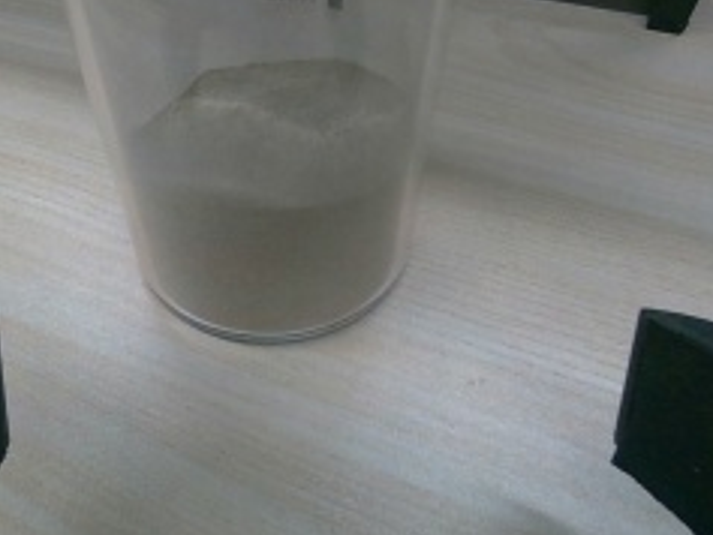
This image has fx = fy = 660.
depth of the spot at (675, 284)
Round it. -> 0.21 meters, roughly.
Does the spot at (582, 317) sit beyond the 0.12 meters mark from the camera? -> yes
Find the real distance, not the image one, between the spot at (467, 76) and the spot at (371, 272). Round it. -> Roughly 0.13 meters.
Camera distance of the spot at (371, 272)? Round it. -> Maybe 0.18 meters.
